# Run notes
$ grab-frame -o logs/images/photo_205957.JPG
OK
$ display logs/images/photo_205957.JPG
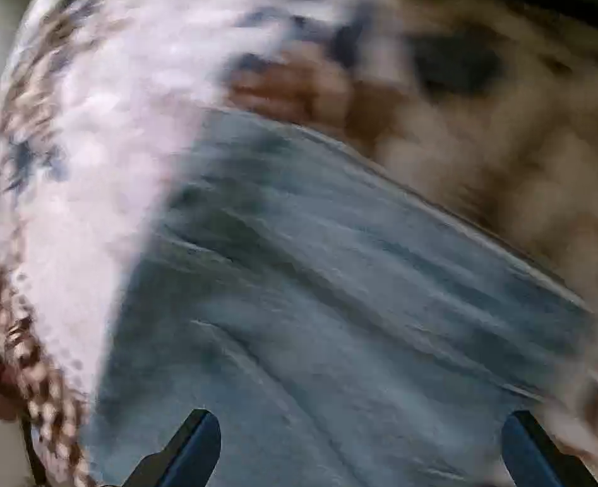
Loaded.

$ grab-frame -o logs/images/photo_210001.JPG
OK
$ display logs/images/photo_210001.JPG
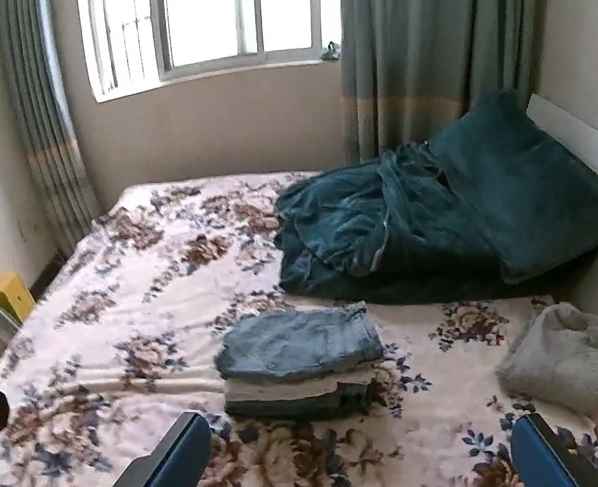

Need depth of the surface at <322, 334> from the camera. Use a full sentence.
In camera coordinates, the surface at <322, 334> has a depth of 74.6 cm.
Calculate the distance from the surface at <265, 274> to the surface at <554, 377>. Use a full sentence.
Measured in 3D, the distance from the surface at <265, 274> to the surface at <554, 377> is 84.2 cm.
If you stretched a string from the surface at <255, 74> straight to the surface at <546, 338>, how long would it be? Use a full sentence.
The distance separating the surface at <255, 74> and the surface at <546, 338> is roughly 162.2 cm.
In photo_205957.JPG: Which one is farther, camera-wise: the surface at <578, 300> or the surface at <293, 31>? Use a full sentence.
Depth comparison of the surface at <578, 300> and the surface at <293, 31>: the farther is the surface at <293, 31>.
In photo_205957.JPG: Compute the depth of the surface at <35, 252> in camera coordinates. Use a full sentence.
Relative to the camera, the surface at <35, 252> sits at a depth of 44.5 cm.
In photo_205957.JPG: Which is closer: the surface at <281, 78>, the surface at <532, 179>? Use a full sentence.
Comparing the surface at <281, 78> and the surface at <532, 179>, the smaller distance from the camera belongs to the surface at <532, 179>.
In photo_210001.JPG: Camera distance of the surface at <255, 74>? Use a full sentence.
By my estimate, the surface at <255, 74> is 173.5 cm from the camera.
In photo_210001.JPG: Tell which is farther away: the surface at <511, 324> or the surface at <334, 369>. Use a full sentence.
Checking the surface at <511, 324> against the surface at <334, 369>, the farther from the camera turns out to be the surface at <511, 324>.
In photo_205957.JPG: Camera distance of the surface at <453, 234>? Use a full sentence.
The depth of the surface at <453, 234> is 18.3 cm.
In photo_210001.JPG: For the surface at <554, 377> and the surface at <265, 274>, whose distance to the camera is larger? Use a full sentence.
Of the surface at <554, 377> and the surface at <265, 274>, the more distant from the viewpoint is the surface at <265, 274>.
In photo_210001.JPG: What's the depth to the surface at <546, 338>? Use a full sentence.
The picture puts the surface at <546, 338> at a depth of 75.8 cm.
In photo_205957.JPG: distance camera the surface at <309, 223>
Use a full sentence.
The z-distance from the camera to the surface at <309, 223> is 21.7 cm.
